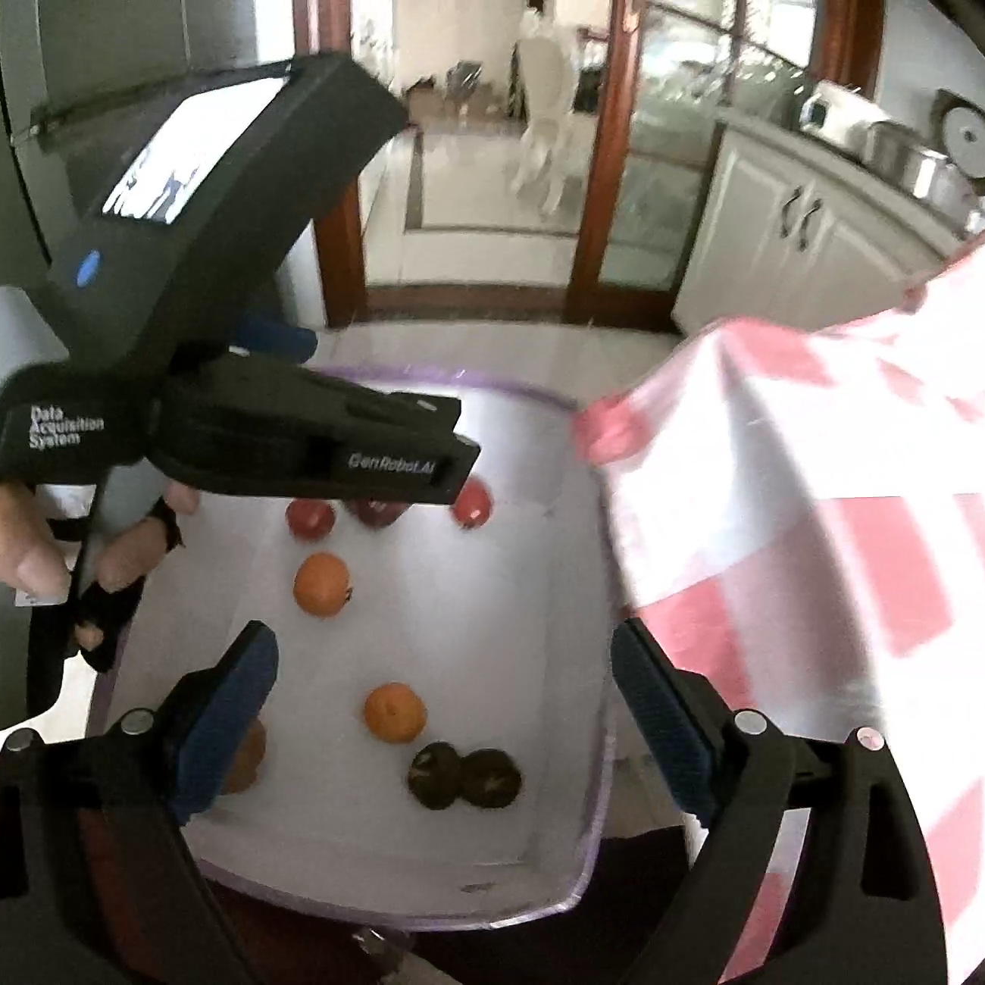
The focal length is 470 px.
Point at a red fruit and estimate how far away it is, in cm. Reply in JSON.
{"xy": [310, 517], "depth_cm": 35.1}
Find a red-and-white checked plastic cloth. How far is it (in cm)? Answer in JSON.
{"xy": [831, 508], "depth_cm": 11.7}
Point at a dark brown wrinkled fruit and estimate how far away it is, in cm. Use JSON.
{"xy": [436, 767], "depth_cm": 24.9}
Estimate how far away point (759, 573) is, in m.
0.130
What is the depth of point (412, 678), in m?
0.295
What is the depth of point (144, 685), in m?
0.213
